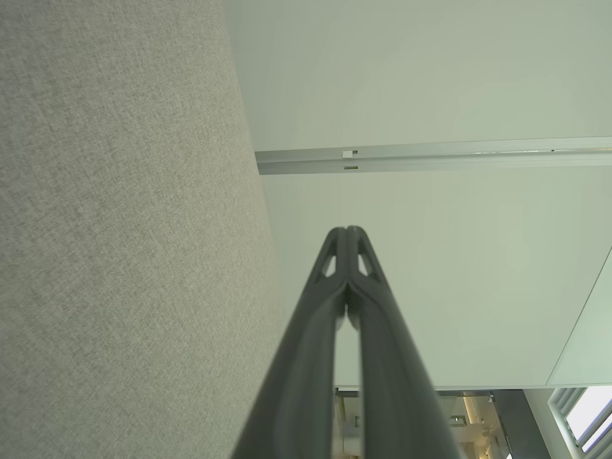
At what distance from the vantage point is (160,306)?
9.09 inches

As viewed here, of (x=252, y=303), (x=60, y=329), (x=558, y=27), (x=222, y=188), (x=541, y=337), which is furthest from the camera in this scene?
(x=541, y=337)

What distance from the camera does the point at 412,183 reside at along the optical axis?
2.534 ft

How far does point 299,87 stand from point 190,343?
593mm

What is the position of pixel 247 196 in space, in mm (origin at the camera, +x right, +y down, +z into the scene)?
(-70, -42, 392)

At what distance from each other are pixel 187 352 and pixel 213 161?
0.562ft

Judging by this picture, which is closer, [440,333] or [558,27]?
[558,27]

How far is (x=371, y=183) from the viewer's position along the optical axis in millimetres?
792

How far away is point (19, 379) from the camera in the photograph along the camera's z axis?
0.14 meters

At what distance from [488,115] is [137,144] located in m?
0.72

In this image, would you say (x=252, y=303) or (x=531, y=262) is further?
(x=531, y=262)

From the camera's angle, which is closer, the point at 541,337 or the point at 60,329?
the point at 60,329

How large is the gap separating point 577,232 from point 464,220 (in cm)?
30.9

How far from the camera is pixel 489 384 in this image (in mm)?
1110

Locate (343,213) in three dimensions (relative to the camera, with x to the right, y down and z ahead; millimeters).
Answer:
(108, -45, 852)

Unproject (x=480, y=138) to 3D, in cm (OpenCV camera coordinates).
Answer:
(41.0, -21.6, 68.0)

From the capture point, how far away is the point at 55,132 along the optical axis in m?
0.16

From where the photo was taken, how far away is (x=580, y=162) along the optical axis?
25.70 inches

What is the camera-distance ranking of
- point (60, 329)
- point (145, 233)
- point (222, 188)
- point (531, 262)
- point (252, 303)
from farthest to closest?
point (531, 262), point (252, 303), point (222, 188), point (145, 233), point (60, 329)

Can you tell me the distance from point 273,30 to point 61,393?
2.240ft

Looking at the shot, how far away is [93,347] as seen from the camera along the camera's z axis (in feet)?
0.59

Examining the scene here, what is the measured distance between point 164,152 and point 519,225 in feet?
2.85

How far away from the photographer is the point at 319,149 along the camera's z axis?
0.76m
